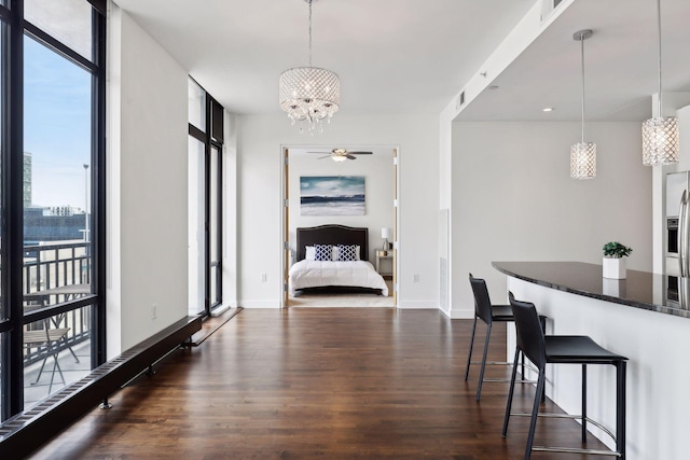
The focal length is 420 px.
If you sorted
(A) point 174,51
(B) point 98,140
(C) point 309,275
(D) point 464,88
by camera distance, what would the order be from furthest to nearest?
(C) point 309,275 → (D) point 464,88 → (A) point 174,51 → (B) point 98,140

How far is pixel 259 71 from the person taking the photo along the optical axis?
4422 millimetres

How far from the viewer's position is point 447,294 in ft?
18.6

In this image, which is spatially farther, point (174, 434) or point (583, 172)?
point (583, 172)

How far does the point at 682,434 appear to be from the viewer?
1.75m

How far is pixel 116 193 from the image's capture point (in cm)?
314

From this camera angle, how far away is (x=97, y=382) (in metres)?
2.47

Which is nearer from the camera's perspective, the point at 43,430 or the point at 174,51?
the point at 43,430

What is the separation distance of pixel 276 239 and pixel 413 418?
391 centimetres

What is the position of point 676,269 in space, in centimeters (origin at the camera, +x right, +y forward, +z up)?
(317, 404, -38)

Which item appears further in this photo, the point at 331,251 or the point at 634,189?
the point at 331,251

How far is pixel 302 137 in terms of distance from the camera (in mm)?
6121

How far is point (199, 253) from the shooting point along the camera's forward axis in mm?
5273

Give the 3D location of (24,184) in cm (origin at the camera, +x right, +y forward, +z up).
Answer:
(-183, 241, 26)

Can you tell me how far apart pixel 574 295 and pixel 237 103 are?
4.60 metres

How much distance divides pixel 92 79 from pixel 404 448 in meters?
3.23

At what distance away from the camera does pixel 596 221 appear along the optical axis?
550 centimetres

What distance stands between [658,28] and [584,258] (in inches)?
130

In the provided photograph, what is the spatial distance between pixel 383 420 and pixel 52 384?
6.83ft

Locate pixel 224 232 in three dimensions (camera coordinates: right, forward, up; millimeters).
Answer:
(-1732, 6094, -31)

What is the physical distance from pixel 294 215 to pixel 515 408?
7.32 metres

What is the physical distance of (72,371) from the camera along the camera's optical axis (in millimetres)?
2852

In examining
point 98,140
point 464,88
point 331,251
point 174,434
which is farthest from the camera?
point 331,251
